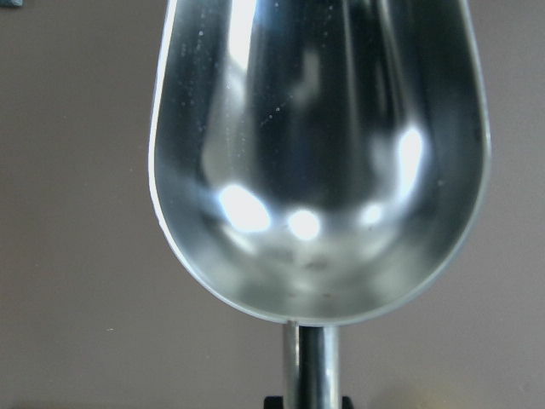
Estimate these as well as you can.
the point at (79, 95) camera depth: 34.2 cm.
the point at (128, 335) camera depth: 37.8 cm.
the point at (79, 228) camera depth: 36.4 cm.
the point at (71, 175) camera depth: 35.5 cm.
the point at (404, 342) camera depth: 35.4 cm.
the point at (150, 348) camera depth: 37.8 cm.
